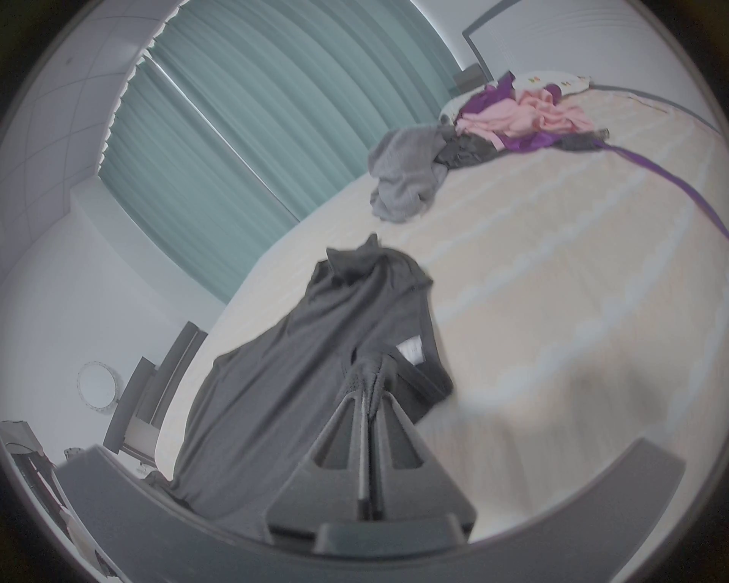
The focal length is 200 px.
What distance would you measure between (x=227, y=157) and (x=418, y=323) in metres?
1.895

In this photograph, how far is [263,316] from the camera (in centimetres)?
43.5

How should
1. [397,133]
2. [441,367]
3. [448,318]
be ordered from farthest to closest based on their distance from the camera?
[397,133], [448,318], [441,367]

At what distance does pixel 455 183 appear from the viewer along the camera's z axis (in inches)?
11.79

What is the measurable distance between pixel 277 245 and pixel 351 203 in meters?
0.746

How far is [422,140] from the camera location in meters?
0.310

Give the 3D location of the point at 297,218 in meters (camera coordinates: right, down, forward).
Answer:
(-0.572, -0.629, 1.585)

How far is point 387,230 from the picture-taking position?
0.328m

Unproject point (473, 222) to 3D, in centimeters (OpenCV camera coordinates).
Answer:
(12.9, -8.2, 20.7)

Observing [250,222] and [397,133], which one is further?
[250,222]

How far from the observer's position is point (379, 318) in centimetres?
18.5

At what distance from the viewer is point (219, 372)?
0.341 m

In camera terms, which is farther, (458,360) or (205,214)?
(205,214)

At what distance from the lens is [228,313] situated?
2.644 ft

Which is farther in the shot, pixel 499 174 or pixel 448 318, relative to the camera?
pixel 499 174

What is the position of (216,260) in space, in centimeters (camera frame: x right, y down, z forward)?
(-162.1, -35.0, 183.8)

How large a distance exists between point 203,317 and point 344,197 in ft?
7.545

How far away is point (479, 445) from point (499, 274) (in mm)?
130

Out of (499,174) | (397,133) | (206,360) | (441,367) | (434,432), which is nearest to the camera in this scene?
(434,432)

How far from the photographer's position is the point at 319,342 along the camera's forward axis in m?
0.202

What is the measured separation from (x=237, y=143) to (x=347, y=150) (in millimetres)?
870

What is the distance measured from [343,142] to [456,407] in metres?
1.593

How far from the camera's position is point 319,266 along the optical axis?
1.089 feet
